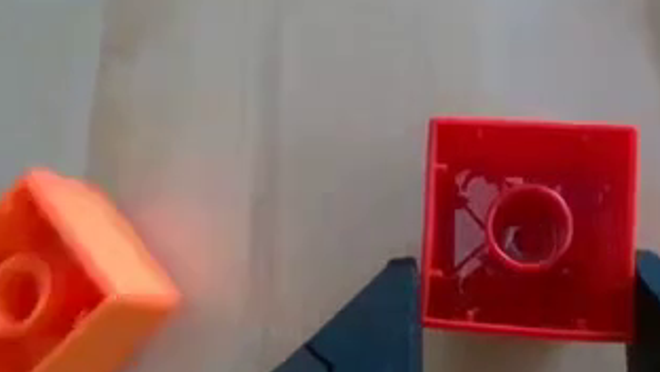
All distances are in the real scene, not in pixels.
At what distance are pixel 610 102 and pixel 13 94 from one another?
0.14 metres

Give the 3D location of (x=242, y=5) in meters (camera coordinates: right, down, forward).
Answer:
(-0.019, -0.040, 0.158)

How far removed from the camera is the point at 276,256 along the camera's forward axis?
14.0 centimetres

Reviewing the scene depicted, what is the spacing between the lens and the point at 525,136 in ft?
0.31

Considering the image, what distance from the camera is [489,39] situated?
0.14 metres

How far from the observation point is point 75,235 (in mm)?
128

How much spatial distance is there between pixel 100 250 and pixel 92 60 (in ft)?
0.19

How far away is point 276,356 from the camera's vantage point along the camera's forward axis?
135mm

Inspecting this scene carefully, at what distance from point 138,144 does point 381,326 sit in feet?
0.31

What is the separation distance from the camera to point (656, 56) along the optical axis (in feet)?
0.40

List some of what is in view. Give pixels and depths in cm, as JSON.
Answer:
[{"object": "red block", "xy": [527, 227], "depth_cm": 9.5}, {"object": "orange block", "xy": [37, 294], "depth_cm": 13.3}]

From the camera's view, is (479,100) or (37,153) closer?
(479,100)

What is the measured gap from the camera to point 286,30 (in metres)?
0.15

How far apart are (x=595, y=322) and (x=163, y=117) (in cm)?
10.4

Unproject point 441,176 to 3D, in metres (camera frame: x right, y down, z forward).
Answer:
(0.016, -0.001, 0.098)

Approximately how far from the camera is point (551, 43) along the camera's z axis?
0.429 feet

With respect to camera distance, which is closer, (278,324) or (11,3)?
(278,324)

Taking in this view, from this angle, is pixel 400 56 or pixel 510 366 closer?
pixel 510 366
